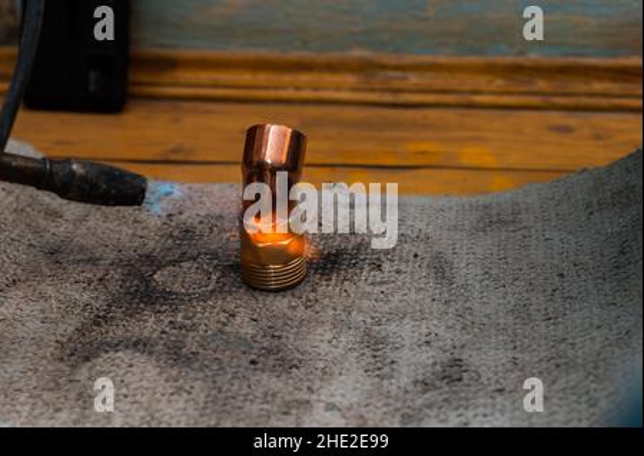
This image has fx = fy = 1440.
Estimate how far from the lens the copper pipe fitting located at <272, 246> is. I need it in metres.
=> It's 0.548 m away.
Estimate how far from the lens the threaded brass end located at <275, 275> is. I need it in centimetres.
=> I'd say 55.4 cm.
